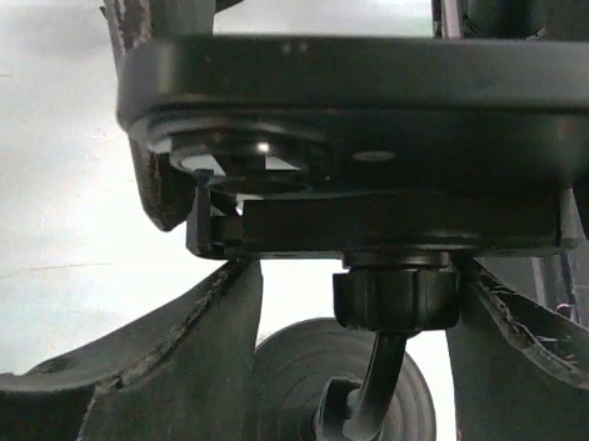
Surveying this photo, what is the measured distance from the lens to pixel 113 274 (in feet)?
1.237

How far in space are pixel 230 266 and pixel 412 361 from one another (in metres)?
0.204

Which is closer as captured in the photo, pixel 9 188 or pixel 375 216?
pixel 375 216

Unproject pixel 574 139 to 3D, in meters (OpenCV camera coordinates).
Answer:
(0.033, -0.010, 0.060)

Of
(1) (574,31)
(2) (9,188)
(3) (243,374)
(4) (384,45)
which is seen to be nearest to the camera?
(4) (384,45)

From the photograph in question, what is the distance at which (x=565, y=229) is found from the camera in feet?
0.332

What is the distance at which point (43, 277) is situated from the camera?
1.269 feet

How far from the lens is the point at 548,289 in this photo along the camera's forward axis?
30.8 cm

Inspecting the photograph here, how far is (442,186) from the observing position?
93mm

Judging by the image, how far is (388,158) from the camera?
0.074 meters

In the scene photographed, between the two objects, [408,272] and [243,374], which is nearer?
[408,272]

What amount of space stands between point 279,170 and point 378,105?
1.03 inches

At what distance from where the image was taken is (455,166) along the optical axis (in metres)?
0.078

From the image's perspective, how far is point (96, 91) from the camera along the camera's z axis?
18.46 inches

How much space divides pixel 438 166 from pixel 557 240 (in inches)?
1.59

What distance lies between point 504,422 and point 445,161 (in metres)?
0.041

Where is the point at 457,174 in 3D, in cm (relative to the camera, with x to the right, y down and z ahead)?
(2.6, -0.7, 8.2)

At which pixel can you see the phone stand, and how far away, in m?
(388,299), 0.107 m
